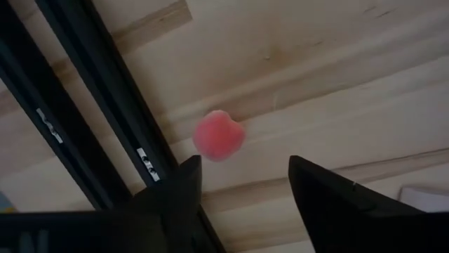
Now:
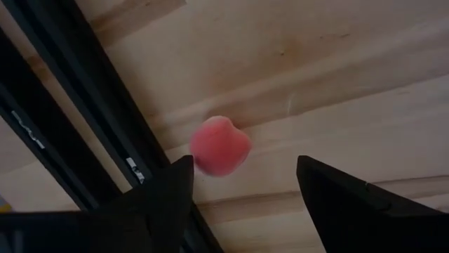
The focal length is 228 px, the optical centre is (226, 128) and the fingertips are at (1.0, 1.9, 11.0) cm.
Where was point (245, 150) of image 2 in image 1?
[240, 140]
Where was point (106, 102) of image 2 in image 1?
[124, 99]
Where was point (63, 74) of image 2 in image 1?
[90, 75]
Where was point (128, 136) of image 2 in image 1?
[140, 129]
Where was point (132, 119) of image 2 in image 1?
[143, 115]
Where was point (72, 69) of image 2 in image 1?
[97, 71]
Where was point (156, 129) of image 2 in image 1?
[163, 125]
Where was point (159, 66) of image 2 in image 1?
[168, 70]
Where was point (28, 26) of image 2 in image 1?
[65, 36]
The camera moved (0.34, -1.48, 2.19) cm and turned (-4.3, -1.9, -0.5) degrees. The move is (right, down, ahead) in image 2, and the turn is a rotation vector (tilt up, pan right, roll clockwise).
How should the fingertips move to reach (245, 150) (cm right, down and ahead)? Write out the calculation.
Match in image 1: (240, 140)
Lens distortion: small
With the camera's turn undone = (240, 140) rotated by (4.3, 1.9, 0.5) degrees = (248, 123)
Shift in y = 123 - 150 = -27 px
Pixels from centre = 123 - 128 = -5 px
Depth = (focal length * move down - pixels from centre * move ahead) / shift = (228 * (-1.48) - (-5) * 2.19) / (-27) = (-337.44 - (-10.95)) / (-27) = -326.49 / (-27) = 12.1 cm
Right of the camera = (x - centre x) * depth / focal length = (245 - 226) * 12.1 / 228 = 1.0 cm
Down from the camera = (y - centre y) * depth / focal length = (150 - 128) * 12.1 / 228 = 1.2 cm
From the fingertips = (right, down, depth) - fingertips = (1.0, 1.2, 12.1) - (1.0, 1.9, 11.0) = (0.0, -0.7, 1.1) cm
Between the fingers? maybe
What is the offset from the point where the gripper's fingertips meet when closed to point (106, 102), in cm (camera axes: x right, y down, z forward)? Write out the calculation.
Match in image 1: (124, 99)
Lens distortion: small
With the camera's turn undone = (124, 99) rotated by (4.3, 1.9, 0.5) degrees = (132, 81)
Shift in x = 132 - 106 = 26 px
Pixels from centre = 132 - 226 = -94 px
Depth = (focal length * move right - pixels from centre * move ahead) / shift = (228 * 0.34 - (-94) * 2.19) / 26 = (77.52 - (-205.86)) / 26 = 283.38 / 26 = 10.9 cm
Right of the camera = (x - centre x) * depth / focal length = (106 - 226) * 10.9 / 228 = -5.7 cm
Down from the camera = (y - centre y) * depth / focal length = (102 - 128) * 10.9 / 228 = -1.2 cm
From the fingertips = (right, down, depth) - fingertips = (-5.7, -1.2, 10.9) - (1.0, 1.9, 11.0) = (-6.7, -3.1, -0.1) cm
Between the fingers? no
